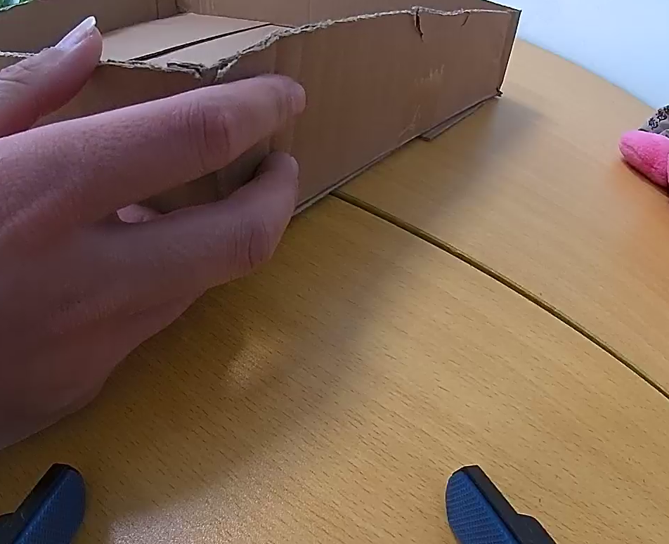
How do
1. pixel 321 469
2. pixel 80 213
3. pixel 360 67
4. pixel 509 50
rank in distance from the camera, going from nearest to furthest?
pixel 80 213 → pixel 321 469 → pixel 360 67 → pixel 509 50

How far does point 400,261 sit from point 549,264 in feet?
0.26

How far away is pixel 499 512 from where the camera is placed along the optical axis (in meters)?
0.08

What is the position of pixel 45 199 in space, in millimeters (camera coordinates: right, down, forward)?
(-53, -16, 68)

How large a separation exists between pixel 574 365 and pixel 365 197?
0.12 meters

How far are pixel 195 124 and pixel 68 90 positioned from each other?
0.05 meters

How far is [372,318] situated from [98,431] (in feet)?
0.33

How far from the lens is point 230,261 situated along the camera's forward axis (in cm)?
10.6

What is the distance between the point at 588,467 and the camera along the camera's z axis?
4.73 inches

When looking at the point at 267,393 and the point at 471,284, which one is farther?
the point at 471,284

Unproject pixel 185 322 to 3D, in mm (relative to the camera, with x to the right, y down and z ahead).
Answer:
(-52, 17, 143)

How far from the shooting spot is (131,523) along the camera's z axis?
0.09 m

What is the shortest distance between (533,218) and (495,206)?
0.02 m

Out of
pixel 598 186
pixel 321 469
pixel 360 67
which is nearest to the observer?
pixel 321 469

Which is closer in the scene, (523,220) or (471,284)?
(471,284)

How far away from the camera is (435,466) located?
0.12 metres

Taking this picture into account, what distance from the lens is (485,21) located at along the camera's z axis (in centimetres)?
24.9

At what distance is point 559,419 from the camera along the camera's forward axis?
0.436 feet

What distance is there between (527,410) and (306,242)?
10.8 centimetres

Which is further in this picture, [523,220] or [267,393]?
[523,220]

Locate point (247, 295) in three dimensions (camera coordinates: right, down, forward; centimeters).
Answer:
(-3.2, 0.8, 15.5)

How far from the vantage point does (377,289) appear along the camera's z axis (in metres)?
0.17

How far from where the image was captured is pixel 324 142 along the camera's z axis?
0.17m
